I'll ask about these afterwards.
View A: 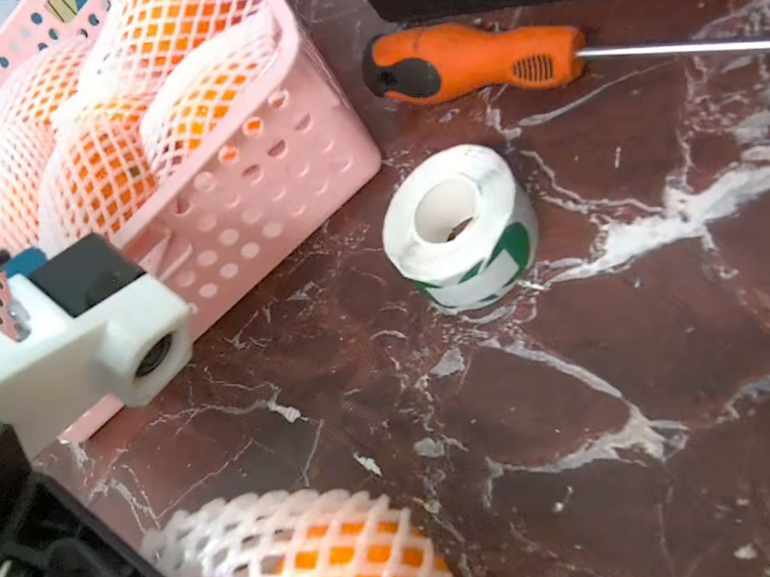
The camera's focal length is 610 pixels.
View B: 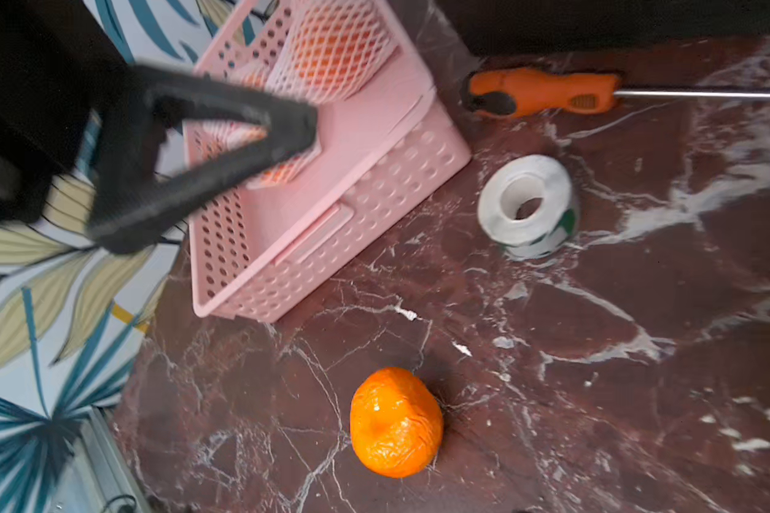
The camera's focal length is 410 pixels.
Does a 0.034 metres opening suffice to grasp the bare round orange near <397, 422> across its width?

no

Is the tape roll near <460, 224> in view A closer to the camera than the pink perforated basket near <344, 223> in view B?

yes

